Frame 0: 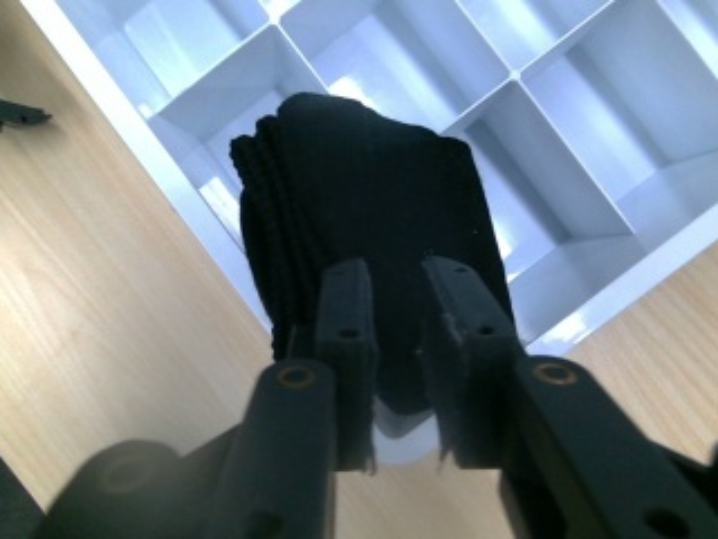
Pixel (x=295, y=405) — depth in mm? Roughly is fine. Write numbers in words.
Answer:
sixty-three millimetres
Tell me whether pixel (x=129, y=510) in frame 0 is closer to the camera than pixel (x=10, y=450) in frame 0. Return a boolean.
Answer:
true
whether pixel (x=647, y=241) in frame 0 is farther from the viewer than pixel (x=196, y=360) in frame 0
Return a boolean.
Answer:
false
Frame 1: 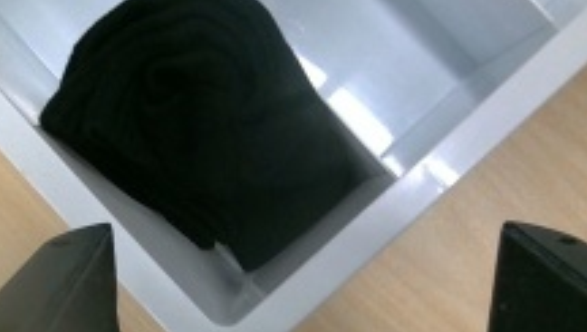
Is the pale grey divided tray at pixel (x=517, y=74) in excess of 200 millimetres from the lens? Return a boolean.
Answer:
false
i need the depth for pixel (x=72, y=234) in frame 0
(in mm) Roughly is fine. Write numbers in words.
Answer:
two hundred forty-one millimetres
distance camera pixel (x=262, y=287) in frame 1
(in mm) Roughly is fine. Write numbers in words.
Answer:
one hundred fifty-three millimetres
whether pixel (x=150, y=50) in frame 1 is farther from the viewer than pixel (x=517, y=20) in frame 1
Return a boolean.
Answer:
false
